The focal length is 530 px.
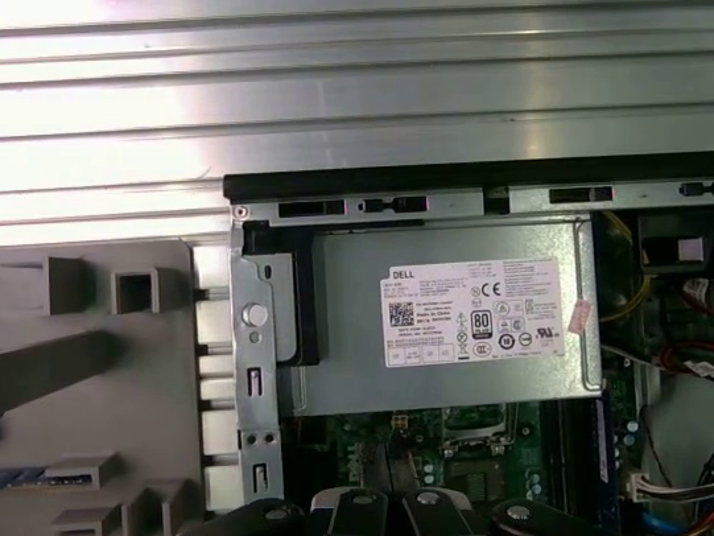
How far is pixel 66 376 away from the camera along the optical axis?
0.320 metres

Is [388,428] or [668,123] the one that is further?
[668,123]

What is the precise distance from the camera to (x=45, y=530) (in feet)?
1.203

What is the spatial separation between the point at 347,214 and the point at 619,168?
0.114 meters

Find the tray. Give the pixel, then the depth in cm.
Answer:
(66, 371), 32.0 cm

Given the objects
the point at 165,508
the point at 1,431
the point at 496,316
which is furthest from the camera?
the point at 1,431

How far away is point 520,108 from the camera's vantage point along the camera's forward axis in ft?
1.270

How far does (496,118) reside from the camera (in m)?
0.387

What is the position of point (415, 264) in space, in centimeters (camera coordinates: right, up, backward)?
(2.5, 0.1, -22.3)

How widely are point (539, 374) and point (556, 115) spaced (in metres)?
0.239

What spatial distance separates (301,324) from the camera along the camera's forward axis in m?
0.211

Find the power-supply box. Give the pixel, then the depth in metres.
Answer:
(448,332), 0.224 metres

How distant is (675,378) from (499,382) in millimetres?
233

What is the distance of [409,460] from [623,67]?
0.328 meters

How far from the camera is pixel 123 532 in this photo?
331mm

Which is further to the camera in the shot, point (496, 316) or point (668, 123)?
point (668, 123)

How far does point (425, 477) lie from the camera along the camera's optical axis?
1.182 feet

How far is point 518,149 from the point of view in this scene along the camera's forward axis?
15.22 inches

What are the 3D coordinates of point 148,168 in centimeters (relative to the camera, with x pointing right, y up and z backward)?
(-15.3, 7.3, -38.0)
